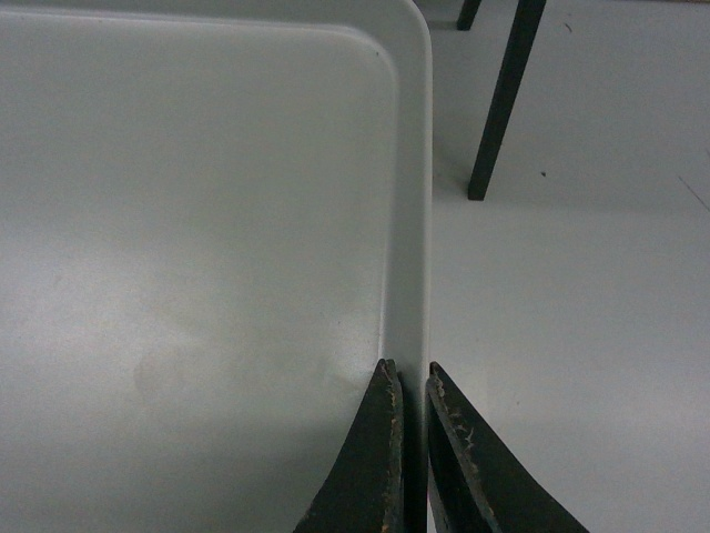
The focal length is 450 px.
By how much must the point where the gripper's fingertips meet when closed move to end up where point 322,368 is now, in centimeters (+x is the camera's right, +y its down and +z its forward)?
(-1.8, -0.1, 0.3)

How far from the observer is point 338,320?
10.9 cm

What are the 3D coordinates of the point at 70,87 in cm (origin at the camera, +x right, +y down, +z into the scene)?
(-8.8, -5.6, 13.4)

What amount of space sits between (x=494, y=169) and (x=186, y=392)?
3.489 feet

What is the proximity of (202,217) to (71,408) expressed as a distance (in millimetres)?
55

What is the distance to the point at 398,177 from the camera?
124 millimetres

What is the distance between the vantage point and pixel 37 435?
9.9 centimetres

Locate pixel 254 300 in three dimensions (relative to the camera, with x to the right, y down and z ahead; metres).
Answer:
(-0.027, 0.006, 0.112)

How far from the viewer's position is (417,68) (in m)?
0.129

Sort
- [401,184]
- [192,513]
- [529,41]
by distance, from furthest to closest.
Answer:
[529,41]
[401,184]
[192,513]

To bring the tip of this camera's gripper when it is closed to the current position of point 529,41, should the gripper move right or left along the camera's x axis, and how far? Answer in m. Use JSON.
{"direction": "right", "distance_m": 0.280}

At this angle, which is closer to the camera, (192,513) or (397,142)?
(192,513)

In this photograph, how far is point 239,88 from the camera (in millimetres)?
136

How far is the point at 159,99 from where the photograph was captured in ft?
0.442

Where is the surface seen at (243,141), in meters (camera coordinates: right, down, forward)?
(-0.035, -0.039, 0.131)

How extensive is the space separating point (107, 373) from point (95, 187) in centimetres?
5.2

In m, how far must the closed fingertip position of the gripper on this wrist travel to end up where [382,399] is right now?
0.019

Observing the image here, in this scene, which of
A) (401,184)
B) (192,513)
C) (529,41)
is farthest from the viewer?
(529,41)

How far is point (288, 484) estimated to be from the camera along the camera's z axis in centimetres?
9.7

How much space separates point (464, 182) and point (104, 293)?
3.334 feet

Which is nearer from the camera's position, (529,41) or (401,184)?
(401,184)

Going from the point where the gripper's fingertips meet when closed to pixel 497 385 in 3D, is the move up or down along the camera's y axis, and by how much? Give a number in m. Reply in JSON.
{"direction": "down", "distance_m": 0.196}

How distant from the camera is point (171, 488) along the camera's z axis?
9.6cm

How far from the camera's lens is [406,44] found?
129 mm

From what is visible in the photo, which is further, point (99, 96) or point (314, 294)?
point (99, 96)

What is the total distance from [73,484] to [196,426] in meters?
0.028

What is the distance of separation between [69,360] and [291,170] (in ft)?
0.241
